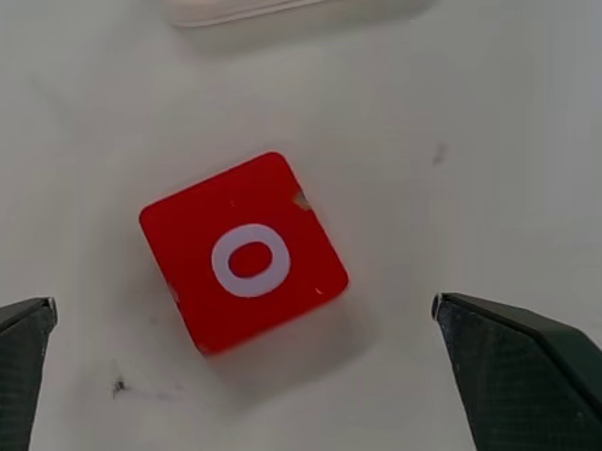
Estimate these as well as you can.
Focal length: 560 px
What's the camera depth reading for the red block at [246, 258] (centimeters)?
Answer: 11.2 centimetres.
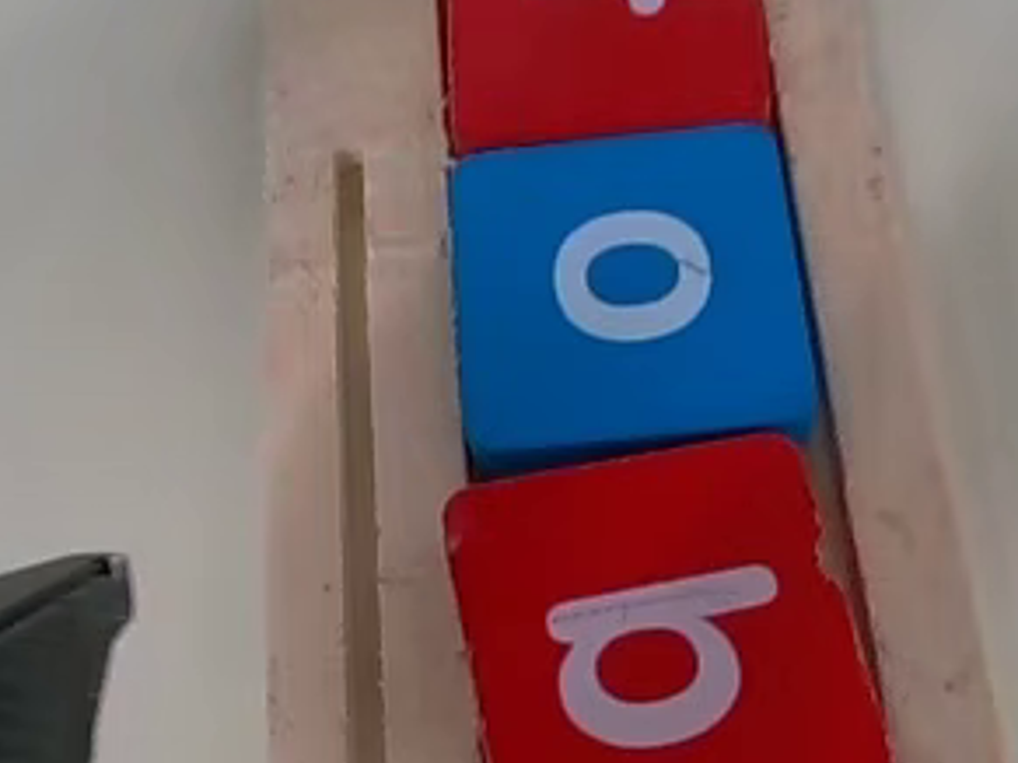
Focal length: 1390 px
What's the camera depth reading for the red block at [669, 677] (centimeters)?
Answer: 11.1 centimetres.
